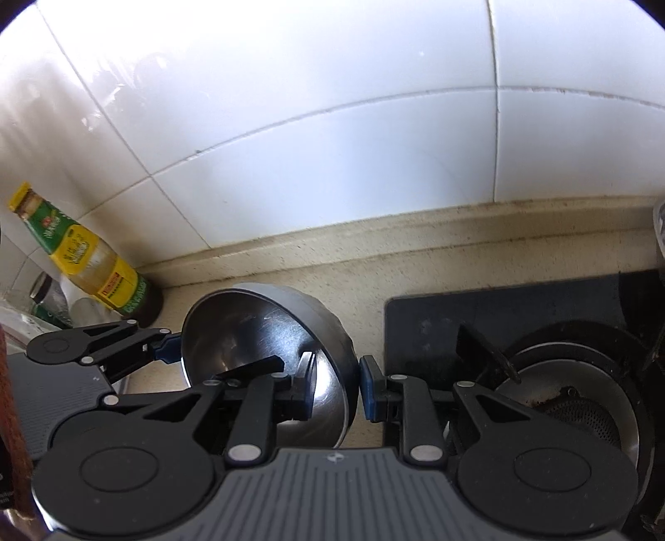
**I'd like the distance from the camera to the spot at pixel [434, 293].**
around 29.2 cm

**I'd like the distance from the camera to the spot at pixel [387, 55].**
around 17.0 cm

**I'd like the distance from the camera to the spot at pixel [567, 314].**
around 22.8 cm

**I'd like the distance from the camera to the spot at pixel [385, 184].**
around 27.2 cm

**I'd like the distance from the camera to the spot at pixel [237, 184].**
around 28.0 cm

